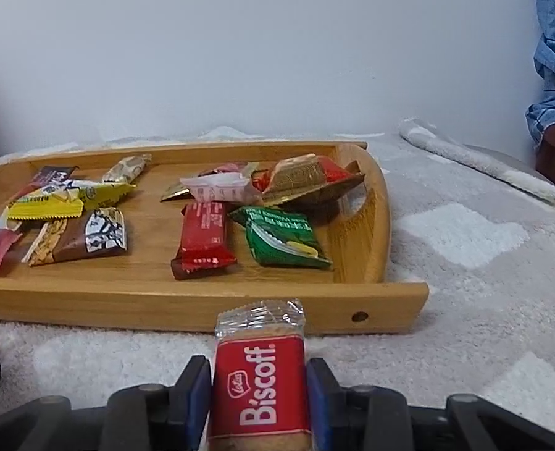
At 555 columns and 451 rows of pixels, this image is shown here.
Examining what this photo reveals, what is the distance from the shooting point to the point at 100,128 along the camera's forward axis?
71.1 centimetres

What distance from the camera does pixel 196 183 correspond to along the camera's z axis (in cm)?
30.5

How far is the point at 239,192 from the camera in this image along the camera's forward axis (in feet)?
0.988

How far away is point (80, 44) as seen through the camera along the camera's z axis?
0.649m

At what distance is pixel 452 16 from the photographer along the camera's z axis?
591 mm

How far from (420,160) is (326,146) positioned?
0.123 metres

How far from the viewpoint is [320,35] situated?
62.6cm

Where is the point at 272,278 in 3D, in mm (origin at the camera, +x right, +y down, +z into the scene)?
(-3, 29, 249)

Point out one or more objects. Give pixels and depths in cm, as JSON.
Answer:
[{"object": "Biscoff packet", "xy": [259, 399], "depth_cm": 12.3}]

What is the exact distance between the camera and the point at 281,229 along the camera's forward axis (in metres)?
0.263

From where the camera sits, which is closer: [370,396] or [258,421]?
[370,396]

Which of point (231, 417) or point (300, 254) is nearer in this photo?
point (231, 417)

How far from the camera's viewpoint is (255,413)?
4.74 inches

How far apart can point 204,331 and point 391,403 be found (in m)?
0.146

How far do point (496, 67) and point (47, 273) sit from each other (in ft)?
2.136

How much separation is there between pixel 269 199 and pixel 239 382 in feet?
0.558

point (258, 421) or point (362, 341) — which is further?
point (362, 341)

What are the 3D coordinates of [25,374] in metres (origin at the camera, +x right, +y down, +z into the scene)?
(-0.126, 0.073, 0.197)
